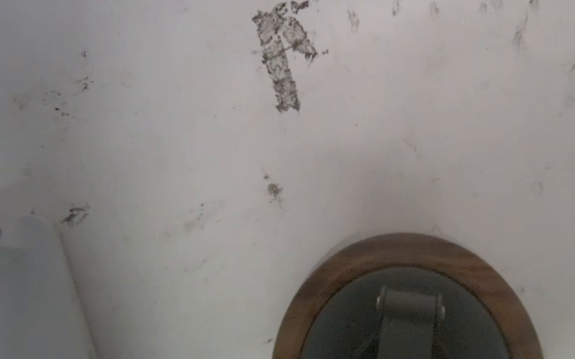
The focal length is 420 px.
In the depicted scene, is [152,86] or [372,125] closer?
[372,125]

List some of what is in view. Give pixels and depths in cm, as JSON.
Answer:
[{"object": "wooden-based stand", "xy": [305, 299], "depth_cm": 14.7}]

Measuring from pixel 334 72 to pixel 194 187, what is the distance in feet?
0.23

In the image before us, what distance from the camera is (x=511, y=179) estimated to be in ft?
0.46

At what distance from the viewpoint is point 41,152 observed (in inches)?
8.18

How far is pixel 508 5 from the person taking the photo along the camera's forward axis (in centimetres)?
15.5

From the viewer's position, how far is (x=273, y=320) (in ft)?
0.52

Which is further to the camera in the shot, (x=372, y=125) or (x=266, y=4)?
(x=266, y=4)

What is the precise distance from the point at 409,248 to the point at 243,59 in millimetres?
102

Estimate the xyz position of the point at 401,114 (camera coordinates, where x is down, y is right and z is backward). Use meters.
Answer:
(-0.024, 0.045, -0.159)

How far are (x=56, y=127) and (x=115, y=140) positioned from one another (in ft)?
0.10

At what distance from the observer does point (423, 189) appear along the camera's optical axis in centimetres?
15.0

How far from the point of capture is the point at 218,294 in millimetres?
168

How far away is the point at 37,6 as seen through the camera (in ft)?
0.74

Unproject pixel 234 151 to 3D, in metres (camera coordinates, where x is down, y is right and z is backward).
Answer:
(-0.010, -0.019, -0.179)

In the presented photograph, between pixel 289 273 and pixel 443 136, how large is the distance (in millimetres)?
76

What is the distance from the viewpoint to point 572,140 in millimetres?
136

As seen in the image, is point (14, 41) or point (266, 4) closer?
point (266, 4)
